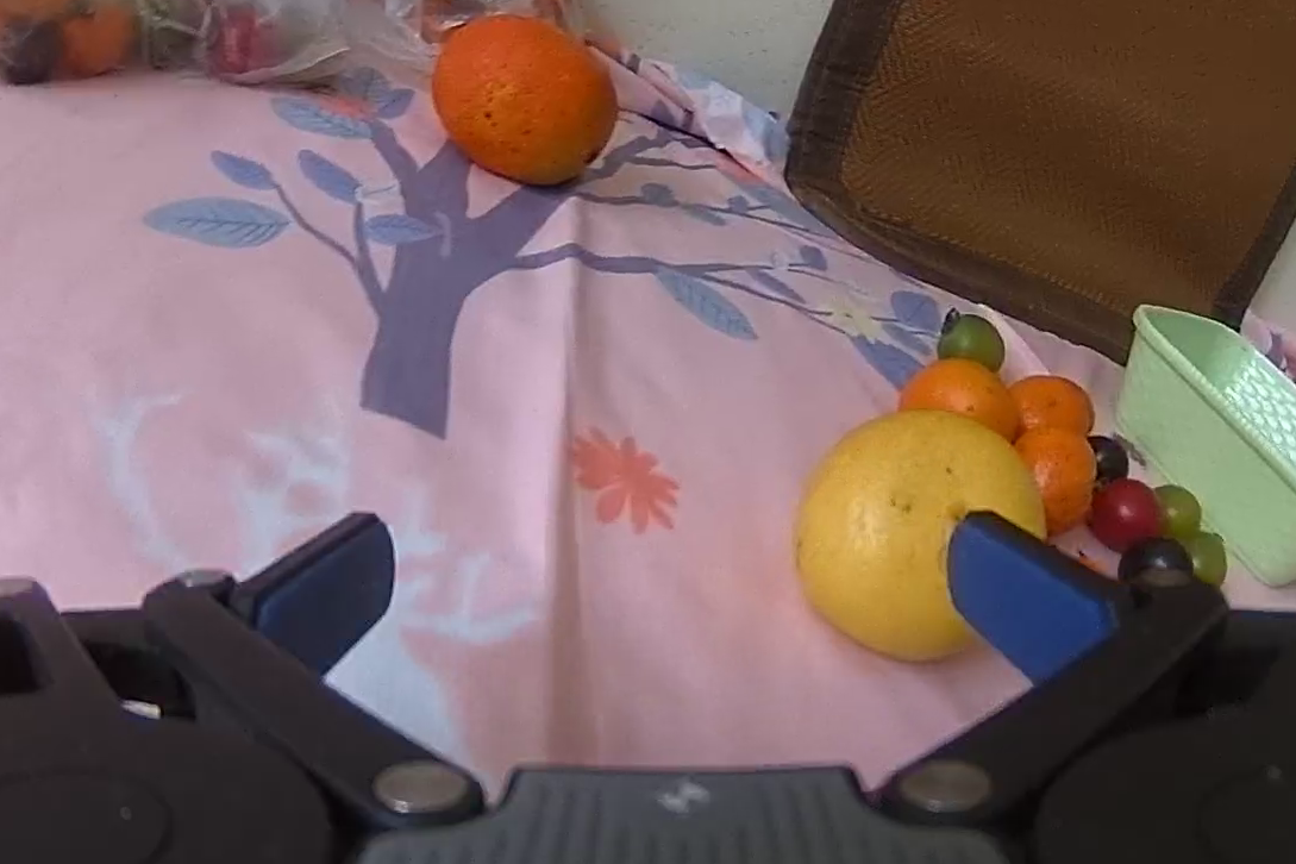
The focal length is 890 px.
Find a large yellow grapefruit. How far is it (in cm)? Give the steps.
Position in the image: (882, 508)
Endpoints: (843, 632), (982, 425)
Apparent span = sqrt((982 - 843)^2 + (632 - 425)^2) = 249 px
Real span: about 6.2 cm
Depth = focal length * real span / apparent span = 890 * 6.2 / 249 = 22.2 cm
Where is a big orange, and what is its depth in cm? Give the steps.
Position in the image: (525, 100)
Endpoints: (487, 168), (557, 27)
Apparent span = sqrt((557 - 487)^2 + (168 - 27)^2) = 157 px
Real span: about 6.1 cm
Depth = focal length * real span / apparent span = 890 * 6.1 / 157 = 34.6 cm
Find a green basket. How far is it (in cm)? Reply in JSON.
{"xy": [1212, 412], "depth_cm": 35.2}
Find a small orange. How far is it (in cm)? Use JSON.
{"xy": [955, 386], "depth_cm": 28.3}
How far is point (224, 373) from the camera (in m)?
0.20
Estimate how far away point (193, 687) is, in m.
0.07
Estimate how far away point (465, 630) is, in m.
0.17
